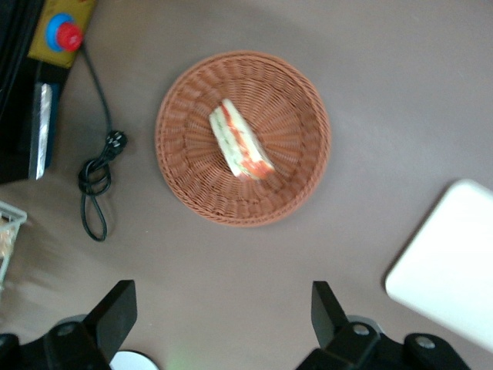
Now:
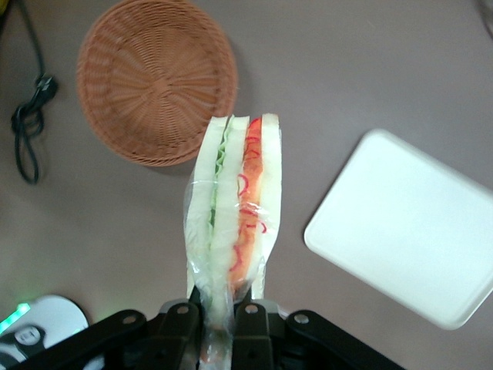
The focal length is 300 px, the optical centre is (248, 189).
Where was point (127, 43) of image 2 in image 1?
[205, 97]
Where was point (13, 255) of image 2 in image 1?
[79, 311]
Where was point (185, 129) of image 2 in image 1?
[266, 184]
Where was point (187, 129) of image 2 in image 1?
[269, 184]
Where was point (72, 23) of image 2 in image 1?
[142, 74]
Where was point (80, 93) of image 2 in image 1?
[160, 153]
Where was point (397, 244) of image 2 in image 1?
[478, 288]
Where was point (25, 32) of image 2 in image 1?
[91, 85]
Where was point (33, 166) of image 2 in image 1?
[100, 222]
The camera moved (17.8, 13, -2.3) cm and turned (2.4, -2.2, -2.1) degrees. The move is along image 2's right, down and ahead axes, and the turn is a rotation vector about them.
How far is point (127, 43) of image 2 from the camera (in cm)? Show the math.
Match in image 1: (205, 97)
Lens distortion: small
Without the rotation = (205, 97) rotated by (-2.4, 2.2, 2.1) degrees = (220, 110)
Shift in x = 220 - 127 = 93 px
Pixels from centre = 220 - 248 = -28 px
Depth = (focal length * move right - pixels from centre * move ahead) / shift = (300 * 17.8 - (-28) * (-2.3)) / 93 = (5340 - 64.4) / 93 = 5275.6 / 93 = 56.7 cm
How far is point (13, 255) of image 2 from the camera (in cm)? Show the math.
Match in image 1: (79, 311)
Lens distortion: small
Without the rotation = (79, 311) rotated by (-2.4, 2.2, 2.1) degrees = (87, 317)
Shift in x = 87 - 13 = 74 px
Pixels from centre = 87 - 248 = -161 px
Depth = (focal length * move right - pixels from centre * move ahead) / shift = (300 * 17.8 - (-161) * (-2.3)) / 74 = (5340 - 370.3) / 74 = 4969.7 / 74 = 67.2 cm
